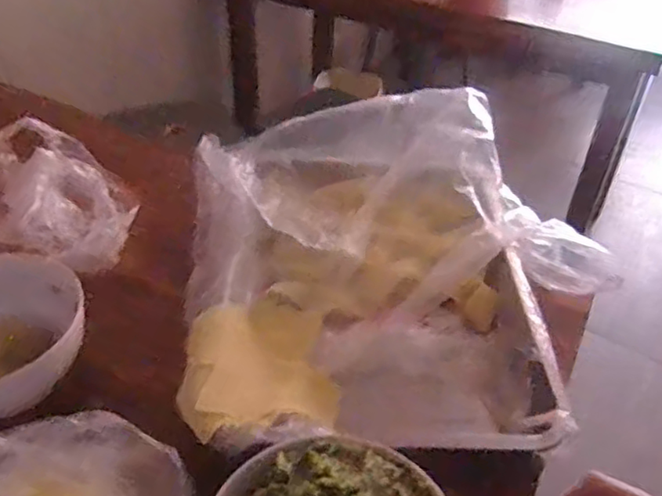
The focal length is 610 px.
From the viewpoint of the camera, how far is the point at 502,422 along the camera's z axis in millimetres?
475

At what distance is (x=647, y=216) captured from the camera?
61.12 inches

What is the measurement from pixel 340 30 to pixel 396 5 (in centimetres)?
20.8

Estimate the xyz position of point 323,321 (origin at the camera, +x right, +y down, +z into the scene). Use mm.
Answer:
(-6, 65, 538)

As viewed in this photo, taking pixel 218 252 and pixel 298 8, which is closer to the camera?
pixel 218 252

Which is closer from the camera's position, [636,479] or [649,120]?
[636,479]

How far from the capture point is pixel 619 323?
48.60 inches

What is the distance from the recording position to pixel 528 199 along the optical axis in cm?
194.7

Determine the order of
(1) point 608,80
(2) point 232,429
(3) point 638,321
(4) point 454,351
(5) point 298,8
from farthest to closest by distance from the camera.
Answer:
(1) point 608,80, (5) point 298,8, (3) point 638,321, (4) point 454,351, (2) point 232,429

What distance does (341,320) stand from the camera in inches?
21.36

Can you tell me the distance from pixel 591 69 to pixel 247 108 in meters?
1.06

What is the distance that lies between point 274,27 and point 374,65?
43.9 cm

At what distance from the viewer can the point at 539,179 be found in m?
1.93

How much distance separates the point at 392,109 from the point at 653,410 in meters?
0.80

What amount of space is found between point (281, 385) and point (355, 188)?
0.806ft

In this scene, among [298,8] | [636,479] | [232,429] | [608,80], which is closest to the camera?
[232,429]

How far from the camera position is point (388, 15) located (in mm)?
1719

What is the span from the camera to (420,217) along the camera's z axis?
2.061ft

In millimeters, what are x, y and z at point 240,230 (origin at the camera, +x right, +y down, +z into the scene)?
(-83, -16, 565)

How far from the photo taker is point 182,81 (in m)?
1.43

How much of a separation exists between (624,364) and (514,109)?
1.00m

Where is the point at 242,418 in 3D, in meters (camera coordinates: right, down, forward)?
(-0.063, 0.121, 0.439)
